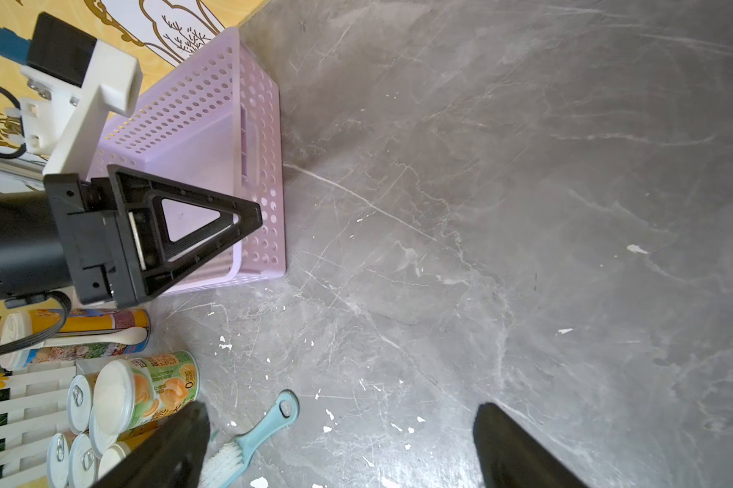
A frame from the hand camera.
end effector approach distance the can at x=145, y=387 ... 16.5 centimetres
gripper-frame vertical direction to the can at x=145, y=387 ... down
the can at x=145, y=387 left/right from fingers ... left: 21.9 centimetres
